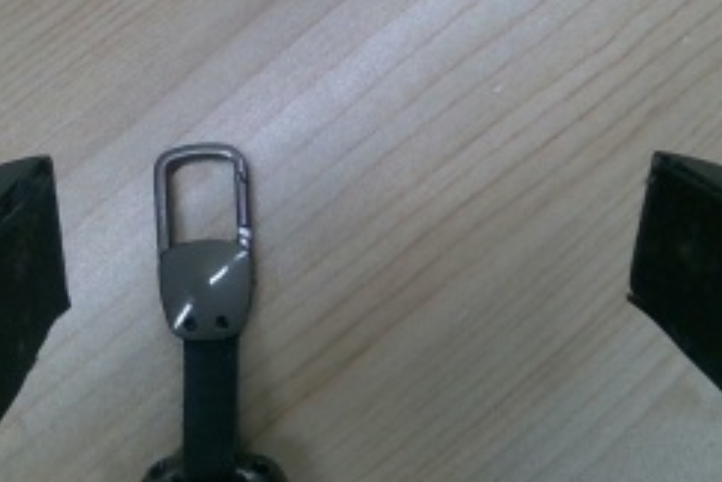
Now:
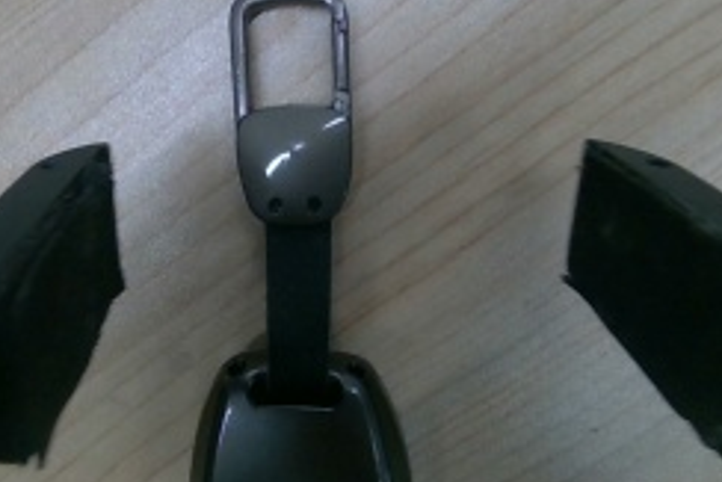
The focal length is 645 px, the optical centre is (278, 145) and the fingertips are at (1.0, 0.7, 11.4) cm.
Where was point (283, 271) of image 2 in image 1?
[196, 380]
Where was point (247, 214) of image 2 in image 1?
[169, 333]
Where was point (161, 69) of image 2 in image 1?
[101, 214]
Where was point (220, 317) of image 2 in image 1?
[149, 428]
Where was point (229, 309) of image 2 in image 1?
[157, 419]
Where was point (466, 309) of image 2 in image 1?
[360, 411]
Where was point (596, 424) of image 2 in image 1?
out of view
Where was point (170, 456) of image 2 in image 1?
out of view
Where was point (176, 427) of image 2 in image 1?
out of view
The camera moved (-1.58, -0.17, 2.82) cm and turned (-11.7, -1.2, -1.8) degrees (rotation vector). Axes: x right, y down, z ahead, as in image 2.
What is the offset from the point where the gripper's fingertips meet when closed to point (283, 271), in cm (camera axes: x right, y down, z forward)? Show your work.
In image 1: (196, 380)
Lens distortion: small
Corrected for the turn = (196, 380) rotated by (11.7, 1.2, 1.8) degrees = (209, 237)
Shift in x = 209 − 283 = -74 px
Pixels from centre = 209 − 278 = -69 px
Depth = (focal length × move right − pixels from centre × move ahead) ÷ shift = (645 × (-1.58) − (-69) × 2.82) ÷ (-74) = (-1019.1 − (-194.58)) ÷ (-74) = -824.52 ÷ (-74) = 11.1 cm
Right of the camera = (x − centre x) × depth ÷ focal length = (283 − 278) × 11.1 ÷ 645 = 0.1 cm
Down from the camera = (y − centre y) × depth ÷ focal length = (271 − 145) × 11.1 ÷ 645 = 2.2 cm
From the fingertips = (right, down, depth) − fingertips = (0.1, 2.2, 11.1) − (1.0, 0.7, 11.4) = (-0.9, 1.5, -0.3) cm
Would the fingertips close on that exact spot? maybe
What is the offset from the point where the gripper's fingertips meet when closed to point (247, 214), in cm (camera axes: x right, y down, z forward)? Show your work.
In image 1: (169, 333)
Lens distortion: small
Corrected for the turn = (169, 333) rotated by (11.7, 1.2, 1.8) degrees = (183, 193)
Shift in x = 183 − 247 = -64 px
Pixels from centre = 183 − 278 = -95 px
Depth = (focal length × move right − pixels from centre × move ahead) ÷ shift = (645 × (-1.58) − (-95) × 2.82) ÷ (-64) = (-1019.1 − (-267.9)) ÷ (-64) = -751.2 ÷ (-64) = 11.7 cm
Right of the camera = (x − centre x) × depth ÷ focal length = (247 − 278) × 11.7 ÷ 645 = -0.6 cm
Down from the camera = (y − centre y) × depth ÷ focal length = (214 − 145) × 11.7 ÷ 645 = 1.3 cm
From the fingertips = (right, down, depth) − fingertips = (-0.6, 1.3, 11.7) − (1.0, 0.7, 11.4) = (-1.6, 0.6, 0.3) cm
Would the fingertips close on that exact spot? yes
